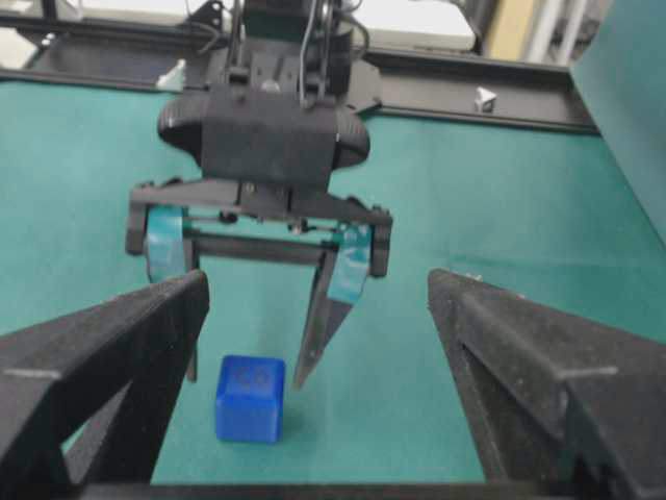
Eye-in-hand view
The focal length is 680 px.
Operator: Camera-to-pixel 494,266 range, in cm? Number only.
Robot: 58.1
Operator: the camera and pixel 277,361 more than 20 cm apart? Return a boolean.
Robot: True
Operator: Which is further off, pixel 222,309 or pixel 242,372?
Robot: pixel 222,309
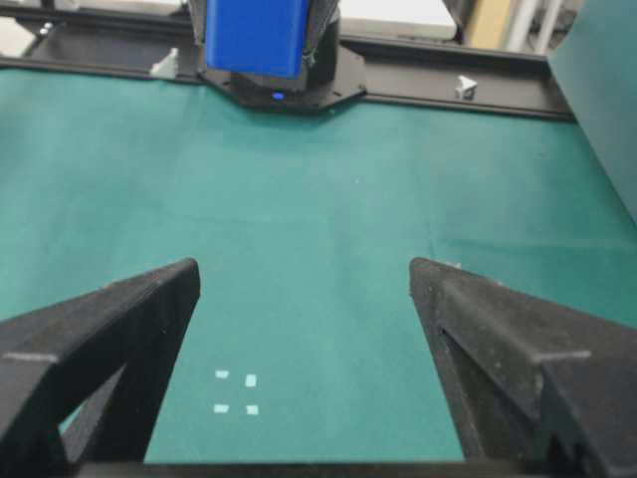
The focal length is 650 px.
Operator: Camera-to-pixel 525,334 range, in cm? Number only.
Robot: 9.5
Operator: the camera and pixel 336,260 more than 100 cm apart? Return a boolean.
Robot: False
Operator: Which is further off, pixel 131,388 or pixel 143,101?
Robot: pixel 143,101
